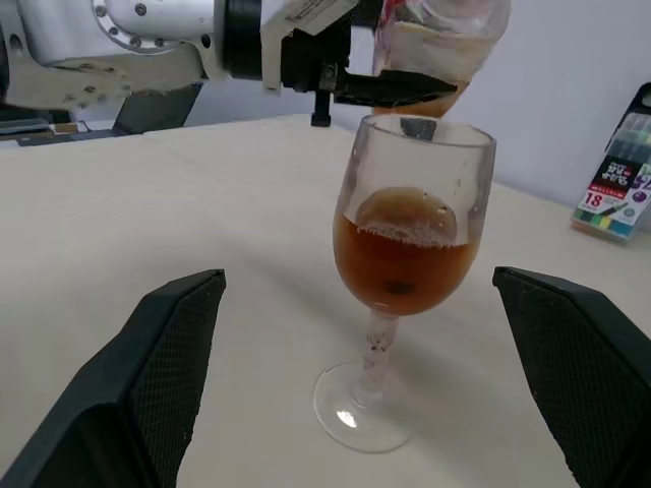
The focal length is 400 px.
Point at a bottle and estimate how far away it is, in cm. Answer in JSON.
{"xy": [441, 40], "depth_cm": 21.1}
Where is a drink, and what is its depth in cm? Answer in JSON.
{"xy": [401, 259], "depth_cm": 18.2}
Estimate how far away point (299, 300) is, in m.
0.336
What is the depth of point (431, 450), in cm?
22.8
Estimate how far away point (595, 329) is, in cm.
6.8
